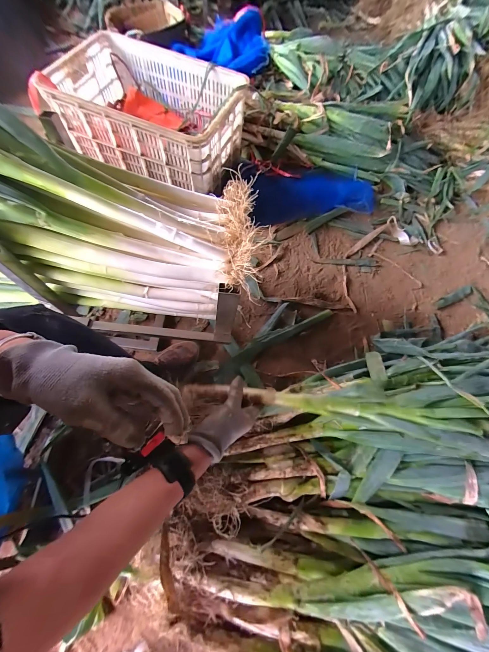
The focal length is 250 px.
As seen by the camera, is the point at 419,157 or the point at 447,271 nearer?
the point at 447,271

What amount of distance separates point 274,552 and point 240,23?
1.827 meters

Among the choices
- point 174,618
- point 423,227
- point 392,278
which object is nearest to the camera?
point 174,618

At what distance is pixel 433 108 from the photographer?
106.9 cm

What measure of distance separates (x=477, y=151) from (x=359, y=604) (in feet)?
5.367

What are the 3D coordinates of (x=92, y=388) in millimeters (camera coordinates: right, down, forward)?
(-124, 51, 206)

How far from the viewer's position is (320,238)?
912 mm

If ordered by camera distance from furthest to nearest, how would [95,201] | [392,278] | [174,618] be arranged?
[392,278] → [174,618] → [95,201]

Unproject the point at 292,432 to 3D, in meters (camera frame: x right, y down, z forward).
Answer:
(0.104, 0.232, 0.552)

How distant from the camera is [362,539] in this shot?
49.2cm

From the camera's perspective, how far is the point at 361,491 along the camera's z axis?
507 mm

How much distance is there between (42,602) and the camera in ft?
0.722

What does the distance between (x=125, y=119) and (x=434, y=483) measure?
3.707 feet

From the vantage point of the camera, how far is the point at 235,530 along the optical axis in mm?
476

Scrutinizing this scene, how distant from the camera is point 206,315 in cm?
56.7

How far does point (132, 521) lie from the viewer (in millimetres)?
287

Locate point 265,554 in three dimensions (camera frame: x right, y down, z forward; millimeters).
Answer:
(40, 432, 477)

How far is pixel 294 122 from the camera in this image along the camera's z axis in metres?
0.948

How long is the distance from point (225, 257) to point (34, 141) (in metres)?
0.345

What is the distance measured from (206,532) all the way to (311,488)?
0.225m

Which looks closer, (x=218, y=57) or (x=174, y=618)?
(x=174, y=618)

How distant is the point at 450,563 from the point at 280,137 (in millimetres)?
1312

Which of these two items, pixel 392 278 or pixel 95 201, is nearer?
pixel 95 201
